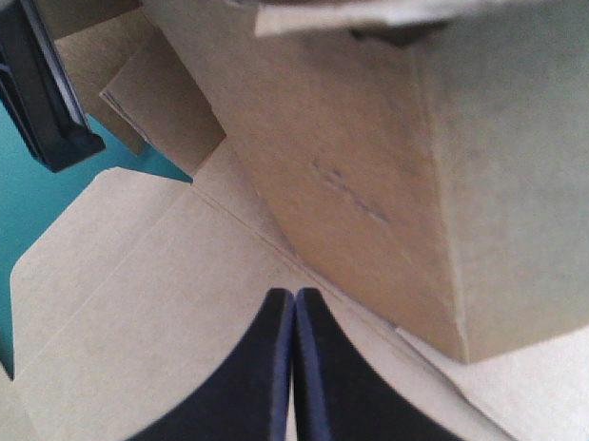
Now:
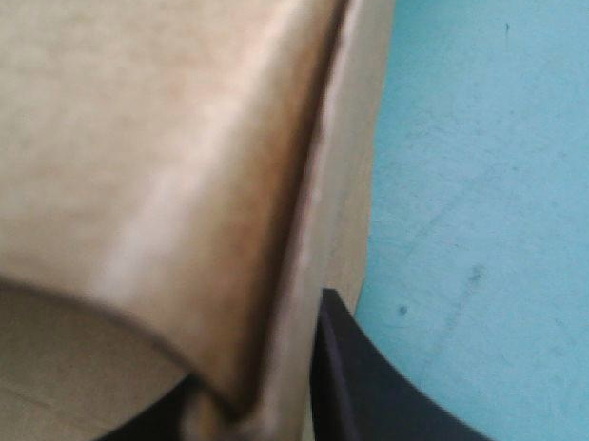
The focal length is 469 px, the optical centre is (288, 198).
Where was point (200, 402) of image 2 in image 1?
on the gripper
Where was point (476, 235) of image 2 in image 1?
out of view
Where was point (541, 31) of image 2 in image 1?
out of view
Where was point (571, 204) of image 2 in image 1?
out of view
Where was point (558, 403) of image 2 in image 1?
out of view
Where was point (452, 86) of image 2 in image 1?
out of view
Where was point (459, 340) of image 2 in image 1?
out of view
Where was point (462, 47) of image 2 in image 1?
out of view
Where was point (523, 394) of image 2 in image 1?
out of view
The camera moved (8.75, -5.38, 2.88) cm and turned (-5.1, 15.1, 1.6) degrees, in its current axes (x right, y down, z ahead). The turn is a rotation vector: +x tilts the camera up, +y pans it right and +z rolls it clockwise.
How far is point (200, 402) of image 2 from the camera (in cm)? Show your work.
Match in image 1: it moves with the camera, so can't triangulate
Estimated depth ≈ 7.0 cm
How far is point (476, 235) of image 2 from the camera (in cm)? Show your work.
Match in image 1: out of view, so can't triangulate
Estimated depth ≈ 22.1 cm
